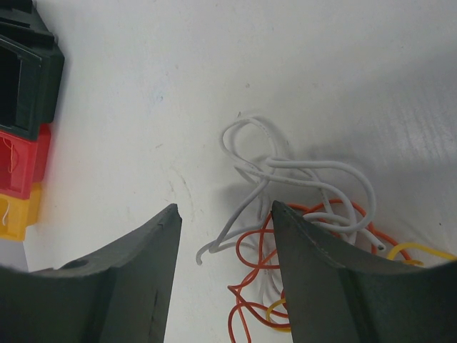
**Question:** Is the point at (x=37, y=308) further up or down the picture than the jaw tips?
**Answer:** Down

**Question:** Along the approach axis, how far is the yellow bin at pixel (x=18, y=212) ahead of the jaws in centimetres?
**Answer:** 15.1 cm

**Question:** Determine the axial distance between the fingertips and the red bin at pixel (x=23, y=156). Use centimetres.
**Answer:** 17.5 cm

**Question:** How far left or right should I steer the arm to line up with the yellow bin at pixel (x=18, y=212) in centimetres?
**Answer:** Left by 33.4 cm

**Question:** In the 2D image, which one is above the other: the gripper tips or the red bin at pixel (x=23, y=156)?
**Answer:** The red bin at pixel (x=23, y=156)

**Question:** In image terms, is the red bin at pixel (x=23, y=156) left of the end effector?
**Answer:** Yes

